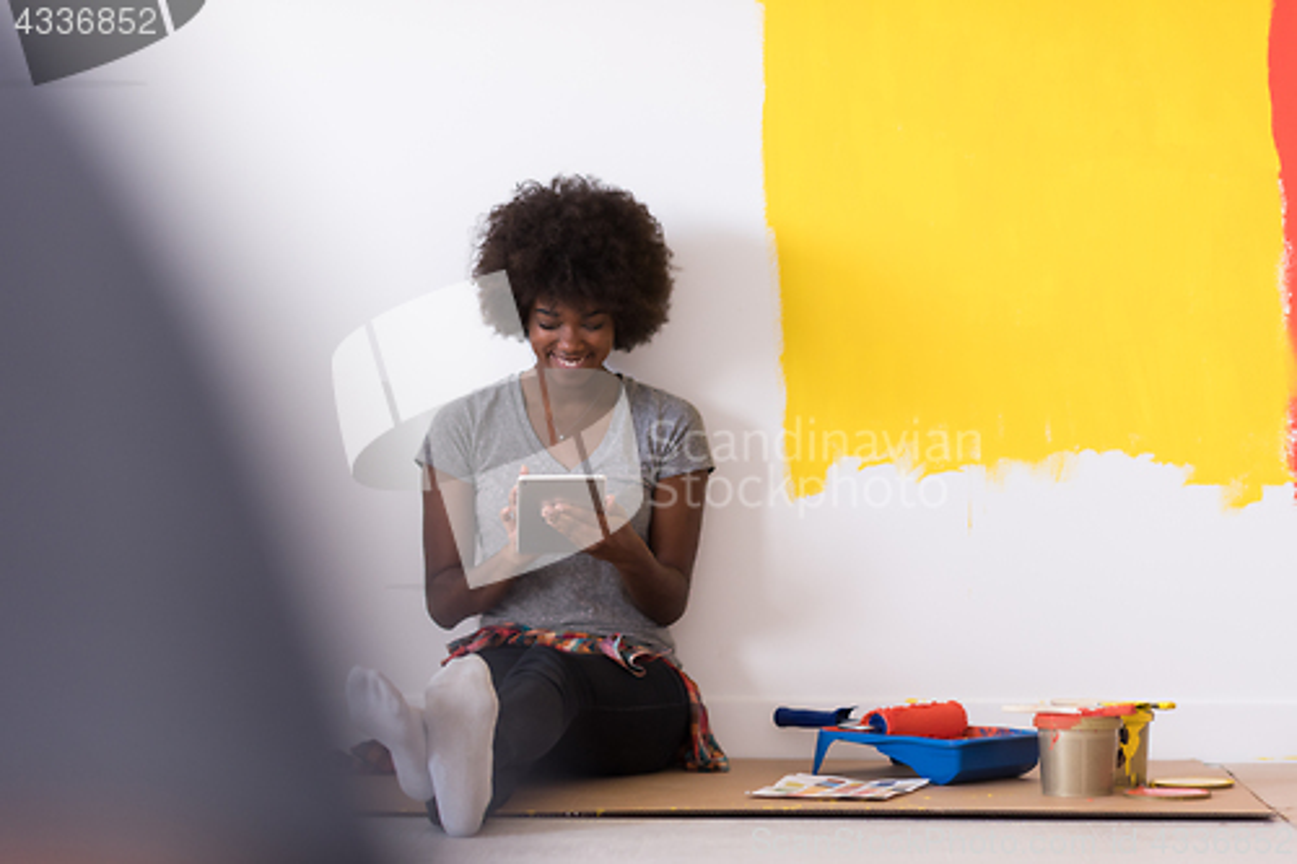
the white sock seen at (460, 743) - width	0.08 m.
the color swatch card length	0.27 m.
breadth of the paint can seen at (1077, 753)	0.11 m.
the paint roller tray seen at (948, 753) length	0.35 m.
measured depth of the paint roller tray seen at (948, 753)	2.47 m.
